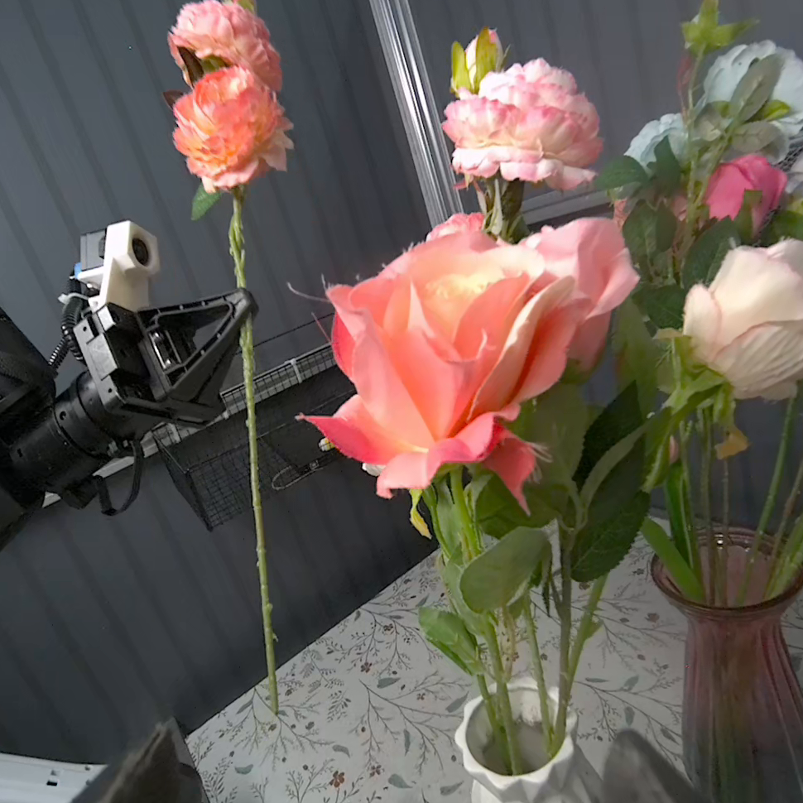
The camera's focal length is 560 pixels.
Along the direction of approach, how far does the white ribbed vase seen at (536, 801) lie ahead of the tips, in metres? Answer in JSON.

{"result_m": 0.123}

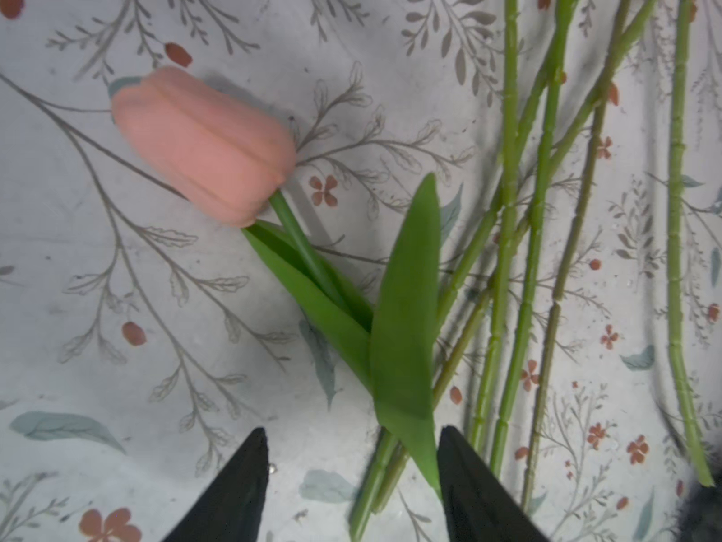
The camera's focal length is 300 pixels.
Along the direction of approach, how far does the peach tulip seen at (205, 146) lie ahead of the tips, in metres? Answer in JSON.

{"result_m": 0.022}

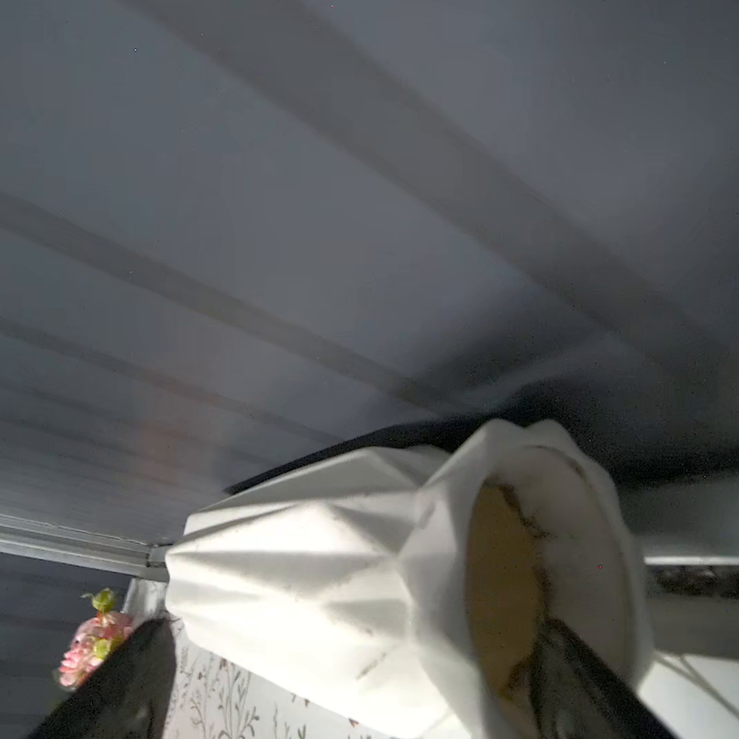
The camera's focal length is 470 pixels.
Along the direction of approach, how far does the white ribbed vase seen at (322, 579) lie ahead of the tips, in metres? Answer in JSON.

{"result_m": 0.019}

